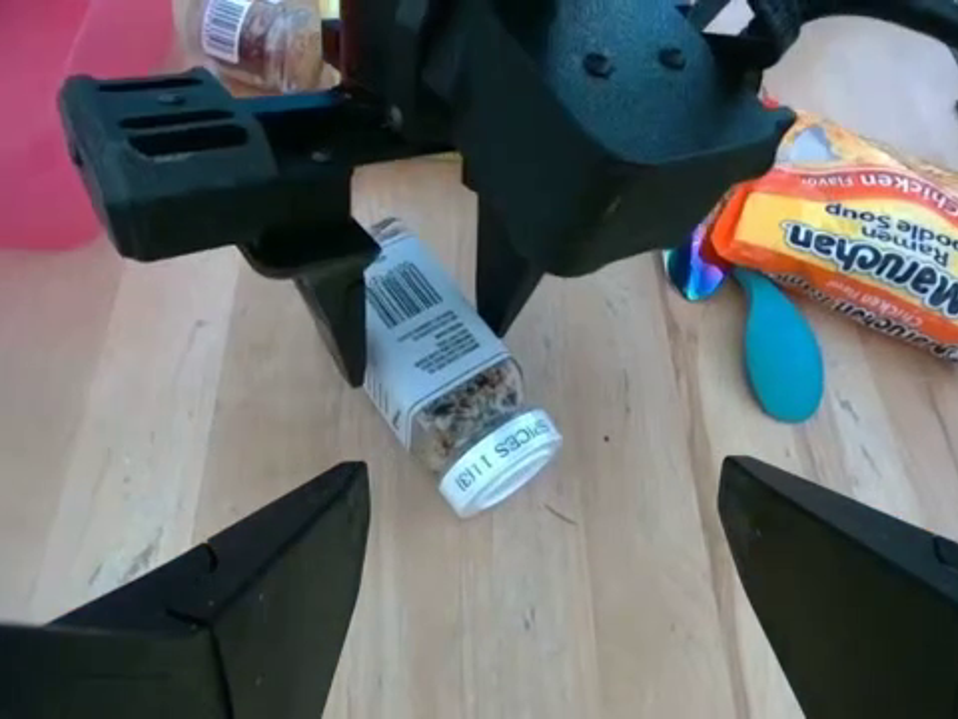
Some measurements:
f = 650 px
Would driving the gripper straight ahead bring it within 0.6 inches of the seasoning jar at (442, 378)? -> Nope.
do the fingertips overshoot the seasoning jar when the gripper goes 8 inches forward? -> Yep.
